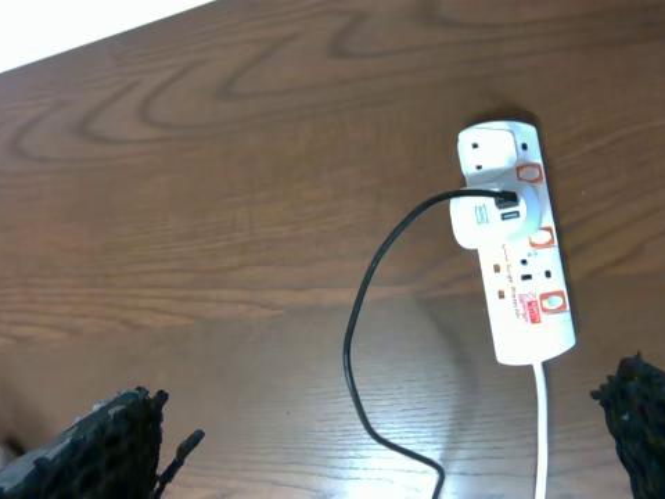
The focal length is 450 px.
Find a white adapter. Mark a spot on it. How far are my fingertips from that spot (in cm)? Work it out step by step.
Where the fingertips would meet: pixel (366, 412), depth ~ 9.5 cm
White adapter: pixel (507, 229), depth ~ 35.0 cm
Ahead = object depth - fingertip depth = 35.0 - 9.5 = 25.5 cm
Right of the fingertips ~ 11.0 cm
Down from the fingertips ~ -4.9 cm
Distance = sqrt(ahead**2 + right**2 + down**2) = sqrt(25.5**2 + 11.0**2 + (-4.9)**2) = 28.2 cm
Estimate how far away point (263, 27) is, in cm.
48.1
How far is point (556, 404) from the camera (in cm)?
38.9
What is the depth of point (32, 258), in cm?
55.7
